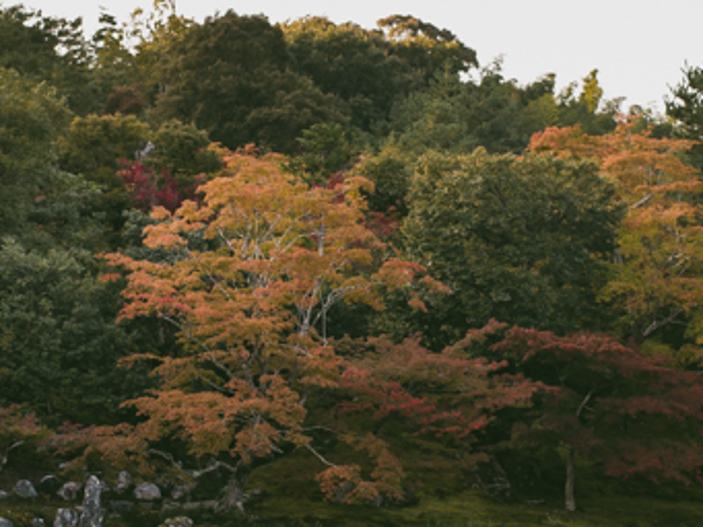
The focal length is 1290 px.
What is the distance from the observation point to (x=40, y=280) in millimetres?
27958

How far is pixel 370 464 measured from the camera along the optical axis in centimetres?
2738

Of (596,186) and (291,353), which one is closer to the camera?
(291,353)

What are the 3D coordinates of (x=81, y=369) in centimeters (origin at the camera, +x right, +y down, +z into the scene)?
(-581, 228, 2733)

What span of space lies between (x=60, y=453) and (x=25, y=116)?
9208mm

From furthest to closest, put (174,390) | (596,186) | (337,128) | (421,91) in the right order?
1. (421,91)
2. (337,128)
3. (596,186)
4. (174,390)

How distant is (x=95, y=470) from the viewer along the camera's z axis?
25821 millimetres

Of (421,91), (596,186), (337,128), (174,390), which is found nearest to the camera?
(174,390)

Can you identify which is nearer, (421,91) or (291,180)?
(291,180)

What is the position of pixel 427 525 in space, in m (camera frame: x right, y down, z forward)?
(1.58, 5.54, 27.22)

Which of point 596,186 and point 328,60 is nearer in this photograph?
point 596,186

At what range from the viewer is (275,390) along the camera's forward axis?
83.3 ft

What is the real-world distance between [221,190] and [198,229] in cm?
149

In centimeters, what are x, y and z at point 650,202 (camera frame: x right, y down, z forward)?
(757, -155, 3316)

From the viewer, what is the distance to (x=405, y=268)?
2713 centimetres

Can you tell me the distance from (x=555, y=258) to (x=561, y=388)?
3093 millimetres

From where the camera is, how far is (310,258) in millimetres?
26038

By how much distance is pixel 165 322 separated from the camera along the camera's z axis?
2840cm

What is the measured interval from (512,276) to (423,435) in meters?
4.15

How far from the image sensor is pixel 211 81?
132 feet

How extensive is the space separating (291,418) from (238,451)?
4.16ft

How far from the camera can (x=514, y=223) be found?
98.0 feet

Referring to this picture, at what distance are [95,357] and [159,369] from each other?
6.59ft
